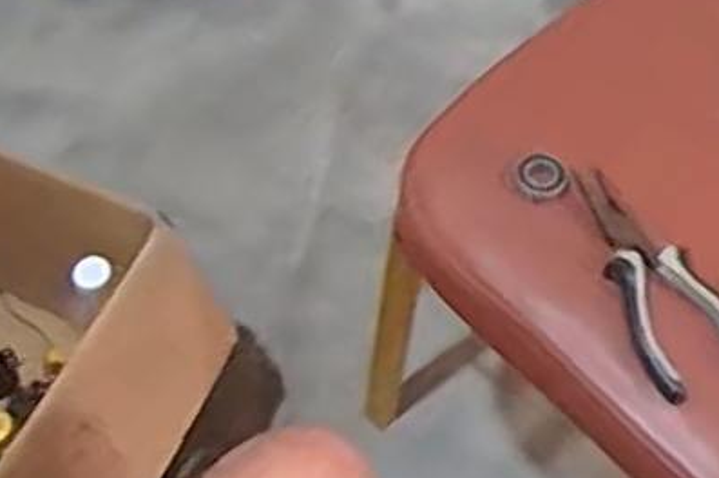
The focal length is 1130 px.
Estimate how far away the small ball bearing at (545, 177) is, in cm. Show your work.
Endpoints: (513, 176), (569, 176)
True size ≈ 3.6 cm
Size in pixels = 569 − 513 = 56 px
Depth = focal length × true size ÷ size in pixels = 1130 × 3.6 ÷ 56 = 72.6 cm
